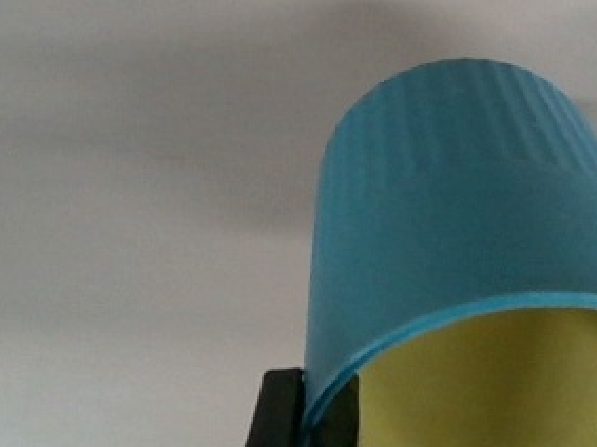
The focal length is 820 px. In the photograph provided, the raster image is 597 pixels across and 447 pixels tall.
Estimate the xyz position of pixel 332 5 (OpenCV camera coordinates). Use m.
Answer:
(0.011, -0.074, 0.271)

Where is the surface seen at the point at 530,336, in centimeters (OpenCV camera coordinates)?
(5.9, 2.8, 20.8)

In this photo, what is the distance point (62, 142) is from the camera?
12.49 inches

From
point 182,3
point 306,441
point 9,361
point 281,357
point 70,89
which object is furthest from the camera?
point 9,361

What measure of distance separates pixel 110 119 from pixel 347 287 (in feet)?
0.61

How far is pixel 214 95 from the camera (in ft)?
0.97

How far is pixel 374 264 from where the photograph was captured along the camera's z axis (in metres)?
0.15

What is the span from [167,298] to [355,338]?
0.22 meters

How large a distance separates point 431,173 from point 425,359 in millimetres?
63

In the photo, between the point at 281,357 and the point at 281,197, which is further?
the point at 281,357

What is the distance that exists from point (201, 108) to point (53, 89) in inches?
2.18

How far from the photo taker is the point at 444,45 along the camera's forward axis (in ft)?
0.89

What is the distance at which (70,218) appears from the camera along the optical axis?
0.34 meters

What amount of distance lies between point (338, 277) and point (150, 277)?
0.668ft

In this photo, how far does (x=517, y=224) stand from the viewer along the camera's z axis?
0.454 ft

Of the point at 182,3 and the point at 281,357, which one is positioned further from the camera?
the point at 281,357

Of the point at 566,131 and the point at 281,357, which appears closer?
the point at 566,131

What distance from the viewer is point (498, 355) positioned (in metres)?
0.21

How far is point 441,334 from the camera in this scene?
0.21m

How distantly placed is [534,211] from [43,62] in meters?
0.21

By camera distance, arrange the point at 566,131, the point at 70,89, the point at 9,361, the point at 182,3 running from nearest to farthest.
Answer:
the point at 566,131
the point at 182,3
the point at 70,89
the point at 9,361

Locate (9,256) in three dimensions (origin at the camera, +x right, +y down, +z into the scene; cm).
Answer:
(-11.9, 1.3, 35.2)

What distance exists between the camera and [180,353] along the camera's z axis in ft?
1.20
